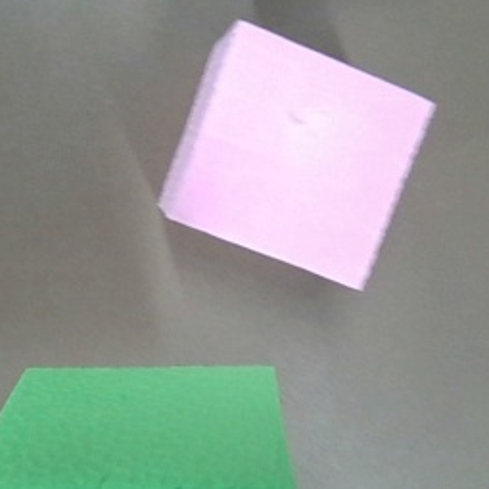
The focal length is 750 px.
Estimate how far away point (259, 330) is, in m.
0.285
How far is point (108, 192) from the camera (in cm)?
27.3
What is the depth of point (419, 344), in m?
0.291
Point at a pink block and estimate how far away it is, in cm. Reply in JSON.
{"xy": [296, 156], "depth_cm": 21.6}
